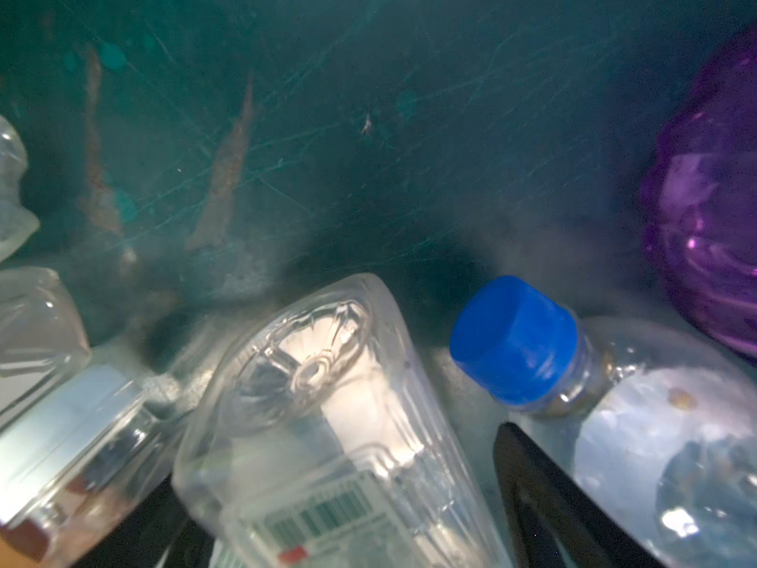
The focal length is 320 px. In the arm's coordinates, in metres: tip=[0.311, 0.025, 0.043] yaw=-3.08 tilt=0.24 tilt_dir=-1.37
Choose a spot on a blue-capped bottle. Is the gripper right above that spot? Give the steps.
Blue-capped bottle: pixel (515, 339)
Going straight down, the gripper lands at: (352, 372)
Offset right in the image ≈ 0.042 m
Offset up in the image ≈ 0.034 m
Image right, in the arm's axes = (cos(yaw), sin(yaw)) = (cos(-3.08), sin(-3.08)) = (-0.998, -0.062)
Image up, in the arm's axes = (-sin(yaw), cos(yaw)) = (0.062, -0.998)
Move = offset right × image right + offset up × image up = 0.042 × (-0.998, -0.062) + 0.034 × (0.062, -0.998) = (-0.040, -0.037) m
New position = tip + move = (0.311, 0.025) + (-0.040, -0.037) = (0.271, -0.012) m
Distance to move = √((-0.040)² + (-0.037)²) = 0.054 m
Lined up (within 0.02 m)? 0.054 ≥ 0.02, so no
